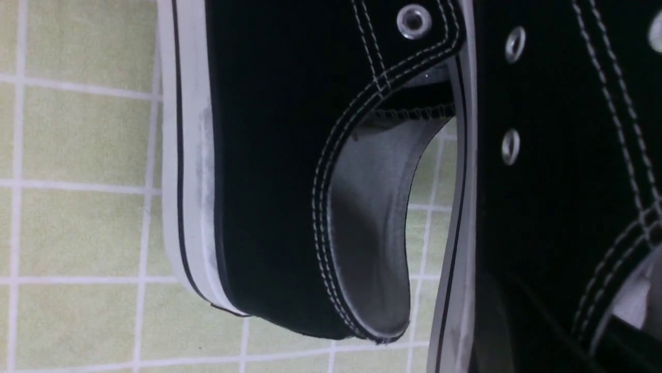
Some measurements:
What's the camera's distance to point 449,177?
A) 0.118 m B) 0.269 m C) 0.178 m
B
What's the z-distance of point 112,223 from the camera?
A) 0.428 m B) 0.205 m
B
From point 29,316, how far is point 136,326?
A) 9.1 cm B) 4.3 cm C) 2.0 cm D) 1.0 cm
B
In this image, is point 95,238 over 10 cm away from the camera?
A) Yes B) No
A
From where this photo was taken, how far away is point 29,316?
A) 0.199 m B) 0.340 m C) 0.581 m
A
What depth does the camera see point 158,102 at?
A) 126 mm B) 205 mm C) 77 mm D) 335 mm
B
